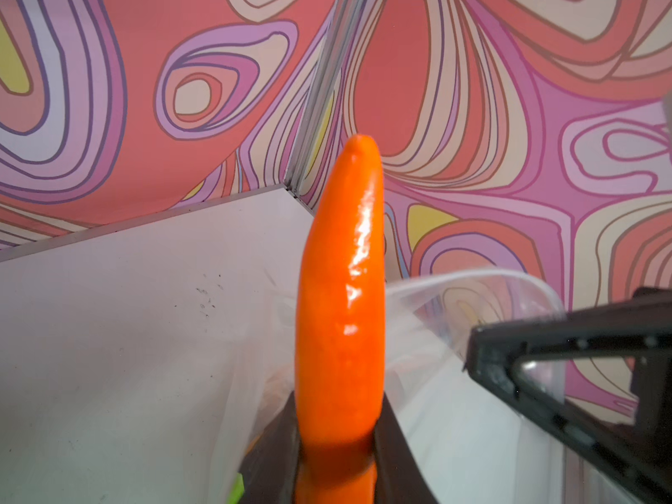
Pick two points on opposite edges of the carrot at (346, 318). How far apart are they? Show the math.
Real size ~ 2.3 cm
Edge pixels: (296, 318), (384, 319)
Size in the image = sqrt((384 - 296)**2 + (319 - 318)**2) = 88 px
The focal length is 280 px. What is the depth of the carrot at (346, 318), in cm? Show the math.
Distance = focal length * real size / size in the image = 280 * 2.3 / 88 = 7.3 cm
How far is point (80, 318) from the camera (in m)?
0.342
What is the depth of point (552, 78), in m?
0.381
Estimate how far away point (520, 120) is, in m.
0.416
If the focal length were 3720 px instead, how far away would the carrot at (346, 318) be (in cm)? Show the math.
Distance = focal length * real size / size in the image = 3720 * 2.3 / 88 = 97.2 cm
